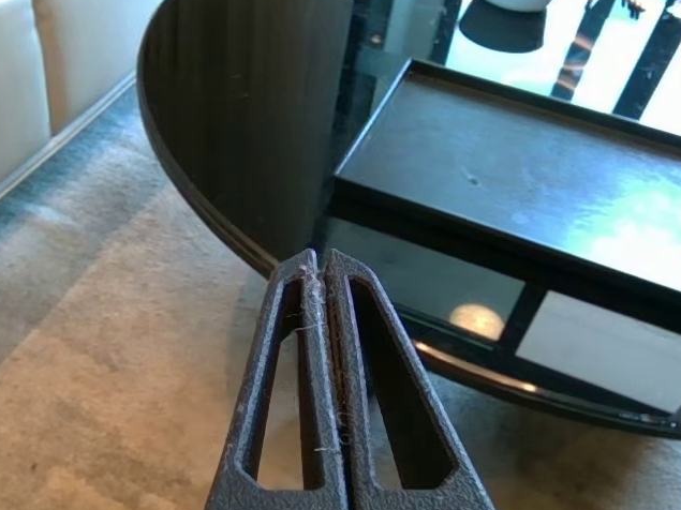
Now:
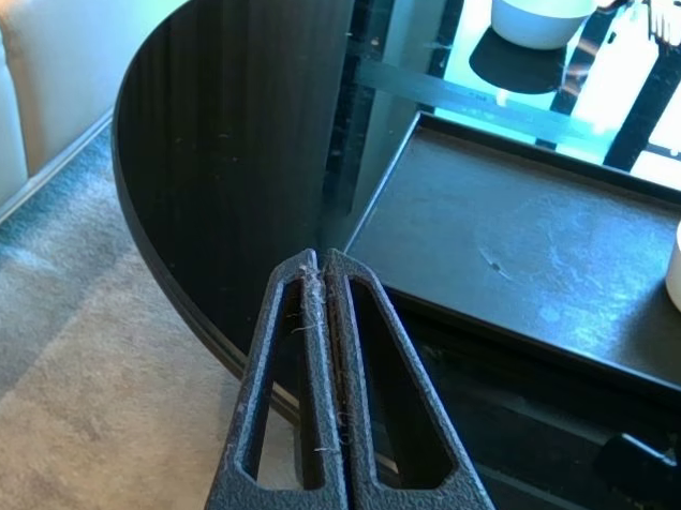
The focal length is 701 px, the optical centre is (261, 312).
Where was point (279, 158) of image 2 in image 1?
[286, 94]
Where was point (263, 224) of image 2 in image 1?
[272, 145]
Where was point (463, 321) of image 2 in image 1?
[445, 219]
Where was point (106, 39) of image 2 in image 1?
[126, 5]
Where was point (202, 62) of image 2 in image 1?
[216, 16]
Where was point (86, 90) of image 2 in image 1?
[107, 54]
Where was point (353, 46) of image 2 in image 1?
[359, 8]
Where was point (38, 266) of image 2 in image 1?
[58, 221]
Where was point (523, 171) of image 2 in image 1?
[502, 108]
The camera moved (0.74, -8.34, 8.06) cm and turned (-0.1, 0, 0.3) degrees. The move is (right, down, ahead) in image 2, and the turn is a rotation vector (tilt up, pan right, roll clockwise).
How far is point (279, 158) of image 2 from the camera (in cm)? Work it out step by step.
Match in image 1: (286, 94)
Lens distortion: small
Without the rotation = (286, 94) rotated by (0.1, 0, -0.3) degrees = (285, 93)
Shift in y = 93 - 158 = -65 px
Pixels from centre = 93 - 312 = -219 px
Depth = (focal length × move down - pixels from centre × move ahead) / shift = (701 × (-8.34) - (-219) × 8.06) / (-65) = (-5846.34 - (-1765.14)) / (-65) = -4081.2 / (-65) = 62.8 cm
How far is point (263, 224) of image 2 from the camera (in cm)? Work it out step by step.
Match in image 1: (272, 145)
Lens distortion: small
Without the rotation = (272, 145) rotated by (0.1, 0, -0.3) degrees = (271, 144)
Shift in y = 144 - 224 = -80 px
Pixels from centre = 144 - 312 = -168 px
Depth = (focal length × move down - pixels from centre × move ahead) / shift = (701 × (-8.34) - (-168) × 8.06) / (-80) = (-5846.34 - (-1354.08)) / (-80) = -4492.26 / (-80) = 56.2 cm
